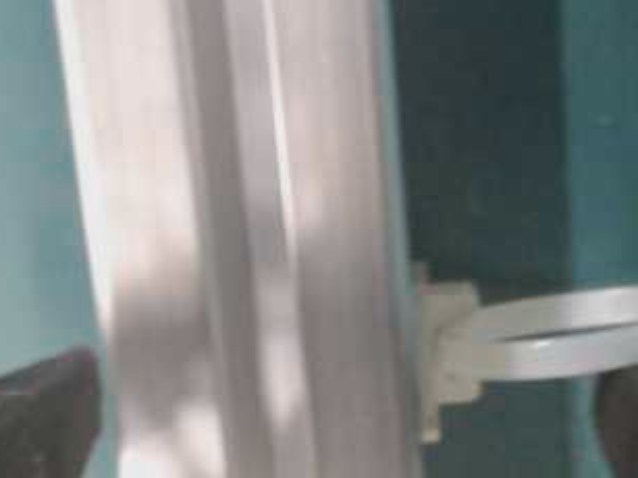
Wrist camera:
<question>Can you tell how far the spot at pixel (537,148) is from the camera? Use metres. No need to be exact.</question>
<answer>That's 0.18m.</answer>
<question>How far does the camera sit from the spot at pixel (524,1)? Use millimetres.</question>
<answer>The camera is 178mm from the spot at pixel (524,1).</answer>
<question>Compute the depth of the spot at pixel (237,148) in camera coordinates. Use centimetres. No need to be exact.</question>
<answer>The spot at pixel (237,148) sits about 14cm away.</answer>
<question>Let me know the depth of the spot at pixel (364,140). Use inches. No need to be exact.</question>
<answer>5in.</answer>
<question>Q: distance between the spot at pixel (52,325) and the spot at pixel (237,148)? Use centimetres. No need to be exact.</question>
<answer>I get 6cm.</answer>
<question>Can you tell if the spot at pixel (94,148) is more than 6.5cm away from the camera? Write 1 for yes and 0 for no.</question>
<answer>1</answer>
